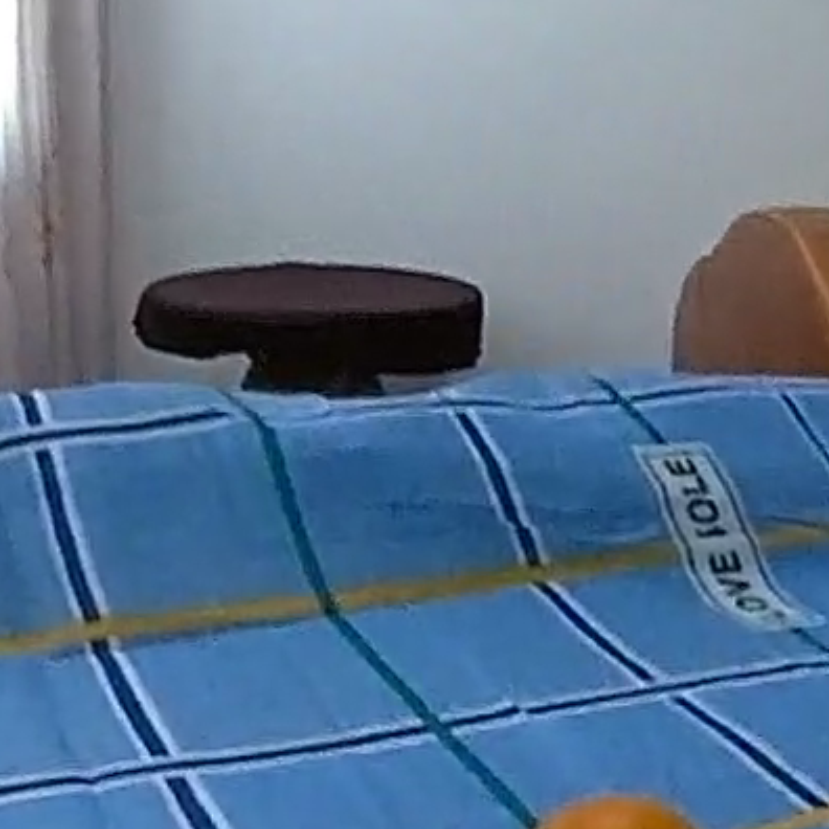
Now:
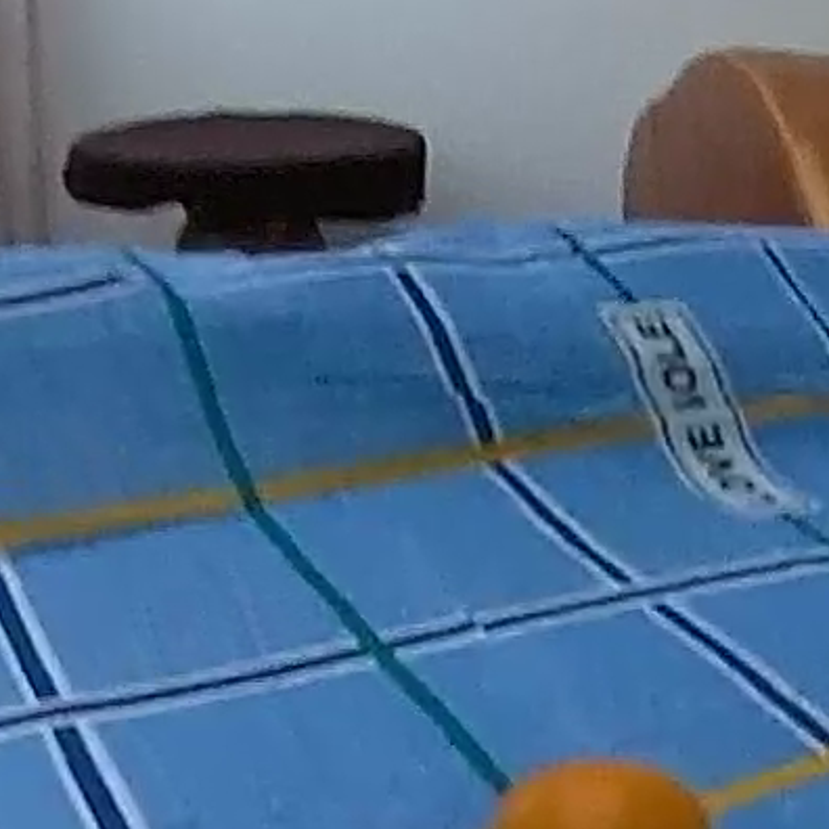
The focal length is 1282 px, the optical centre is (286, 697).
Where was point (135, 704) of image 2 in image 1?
[233, 763]
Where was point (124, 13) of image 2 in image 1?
[194, 163]
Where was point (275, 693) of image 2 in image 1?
[350, 758]
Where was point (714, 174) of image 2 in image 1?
[756, 329]
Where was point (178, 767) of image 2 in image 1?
[271, 810]
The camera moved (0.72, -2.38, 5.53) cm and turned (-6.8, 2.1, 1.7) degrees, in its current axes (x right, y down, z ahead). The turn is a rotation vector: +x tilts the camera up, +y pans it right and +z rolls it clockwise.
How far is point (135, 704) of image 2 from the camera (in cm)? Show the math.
In image 1: (233, 763)
Lens distortion: small
With the camera's turn undone = (233, 763) rotated by (6.8, -2.1, -1.7) degrees = (185, 613)
Parallax in y = 613 - 704 = -91 px
Pixels from centre = 613 - 697 = -84 px
Depth = (focal length * move down - pixels from centre * move ahead) / parallax = (1282 * (-2.38) - (-84) * 5.53) / (-91) = (-3051.16 - (-464.52)) / (-91) = -2586.64 / (-91) = 28.4 cm
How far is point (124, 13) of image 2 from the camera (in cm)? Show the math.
In image 1: (194, 163)
Lens distortion: too large to triangulate
Estimated depth: about 225.4 cm
